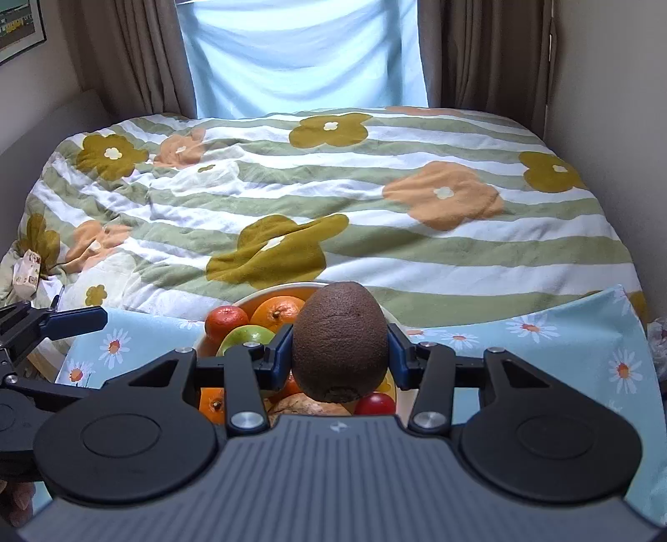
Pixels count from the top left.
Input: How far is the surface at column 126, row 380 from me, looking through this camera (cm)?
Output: 6.4 cm
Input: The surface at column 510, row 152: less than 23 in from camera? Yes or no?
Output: no
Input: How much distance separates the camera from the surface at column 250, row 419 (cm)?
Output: 5.8 cm
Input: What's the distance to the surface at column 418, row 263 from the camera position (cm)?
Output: 56.9 cm
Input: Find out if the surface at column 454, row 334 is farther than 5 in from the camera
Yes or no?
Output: yes
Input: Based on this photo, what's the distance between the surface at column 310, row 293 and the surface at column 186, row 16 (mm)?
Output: 1533 mm
